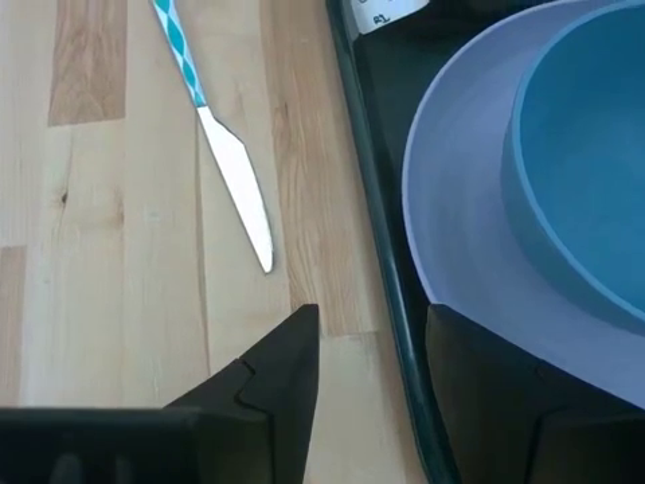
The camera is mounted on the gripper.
Distance of the spot at pixel (53, 402) from the lens? A rough figure will do. Reply in plain English.
=> 8 in or so.
From where this photo was taken, how far away is the spot at pixel (578, 304)? A rough figure will do. Reply in plain English.
=> 7 in from the camera.
The spot at pixel (71, 313) vs the spot at pixel (112, 70): is the first one farther from the camera?
=> No
Estimate depth: the spot at pixel (360, 241). A rough figure will do. Reply in plain English.
=> Close to 10 in.
what depth is the spot at pixel (594, 168) at
A rough figure will do. Reply in plain English.
=> About 9 in.
How far would I have to move to get from the spot at pixel (594, 168) to the spot at pixel (53, 402) in a straight line? A rough figure will do. Reply in plain English.
=> approx 12 in
How far do you reckon the spot at pixel (578, 304) is from the spot at pixel (360, 241)? A rough figure will do. Reply in plain English.
=> The distance is about 4 in.
what's the real distance the spot at pixel (71, 313) to the spot at pixel (53, 120)
A rough figure will do. Reply in plain English.
=> 5 in or so.
